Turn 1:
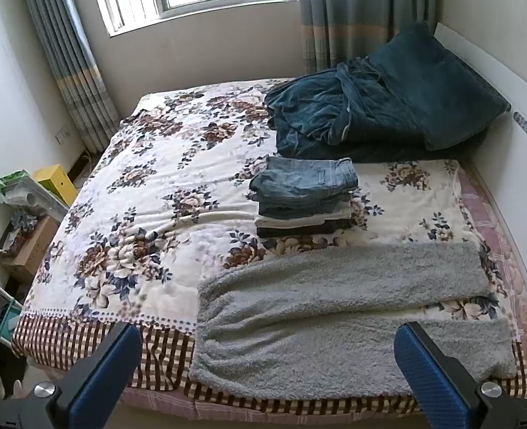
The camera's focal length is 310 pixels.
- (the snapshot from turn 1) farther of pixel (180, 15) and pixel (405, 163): Pixel (180, 15).
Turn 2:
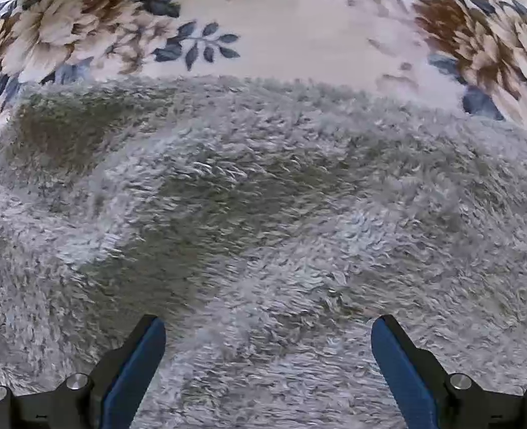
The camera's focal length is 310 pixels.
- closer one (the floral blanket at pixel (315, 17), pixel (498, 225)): Pixel (498, 225).
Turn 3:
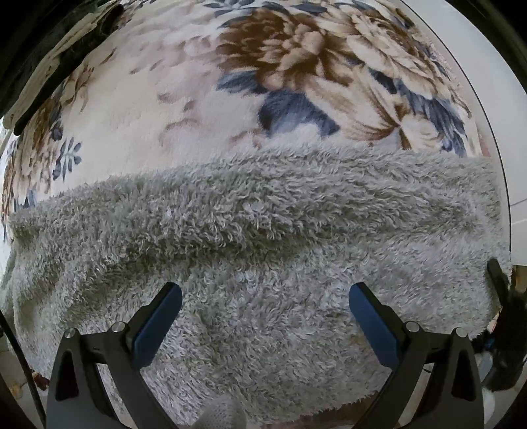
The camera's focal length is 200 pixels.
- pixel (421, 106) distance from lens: 8.5 inches.
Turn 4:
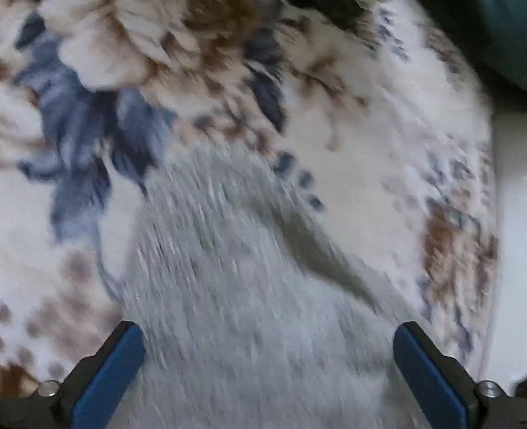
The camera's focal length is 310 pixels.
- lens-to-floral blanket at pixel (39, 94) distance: 5.3 inches.
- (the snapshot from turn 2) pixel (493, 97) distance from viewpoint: 8.1 inches.
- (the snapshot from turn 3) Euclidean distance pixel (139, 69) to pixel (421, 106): 17.1 inches.
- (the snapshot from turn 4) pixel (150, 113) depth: 6.9 inches.
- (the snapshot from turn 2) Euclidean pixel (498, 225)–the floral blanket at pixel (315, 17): 8.4 inches.
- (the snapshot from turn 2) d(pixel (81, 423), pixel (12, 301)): 6.0 inches.
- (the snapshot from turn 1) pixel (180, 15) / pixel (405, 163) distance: 70.9 inches.
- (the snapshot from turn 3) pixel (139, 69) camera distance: 7.1 inches.
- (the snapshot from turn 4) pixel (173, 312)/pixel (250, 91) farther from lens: Pixel (250, 91).
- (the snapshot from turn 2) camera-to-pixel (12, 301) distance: 5.7 inches.
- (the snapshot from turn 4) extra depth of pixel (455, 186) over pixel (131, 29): 10.1 inches.
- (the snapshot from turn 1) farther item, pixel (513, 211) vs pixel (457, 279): Pixel (513, 211).
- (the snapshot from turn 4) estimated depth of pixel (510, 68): 21.4 inches.
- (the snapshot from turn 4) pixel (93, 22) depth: 6.1 inches.
